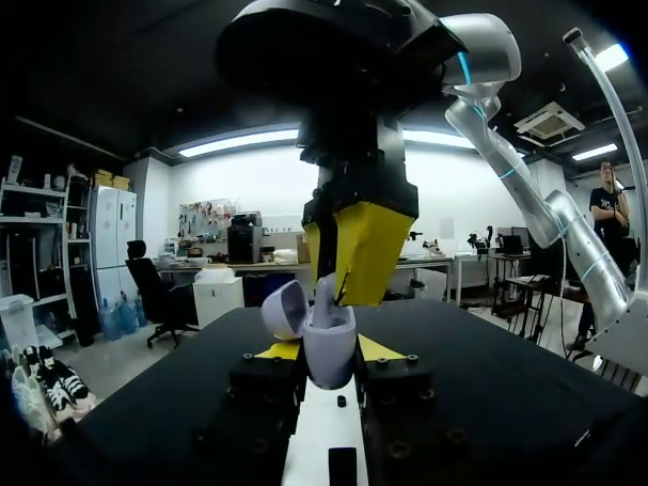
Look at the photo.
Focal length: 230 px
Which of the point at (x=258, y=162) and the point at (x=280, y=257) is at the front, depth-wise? That's the point at (x=280, y=257).
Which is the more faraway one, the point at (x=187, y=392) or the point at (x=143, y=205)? The point at (x=143, y=205) is the more distant one.
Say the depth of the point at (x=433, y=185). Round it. About 10ft.
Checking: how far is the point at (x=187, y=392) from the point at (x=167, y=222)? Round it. About 13ft apart.
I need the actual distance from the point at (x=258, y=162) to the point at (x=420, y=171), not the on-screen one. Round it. About 8ft apart.
